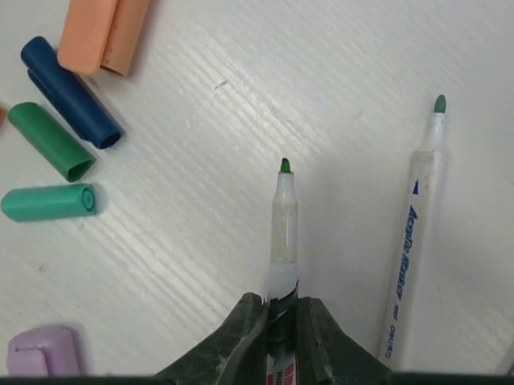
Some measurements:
Would you be wrong to say the teal cap at column 35, row 204 is in neither the centre nor the left of the picture? -> Yes
To spot the teal cap at column 35, row 204 near the beginning of an edge-to-edge sweep of the photo, should the sweep begin at the right or left edge? -> Left
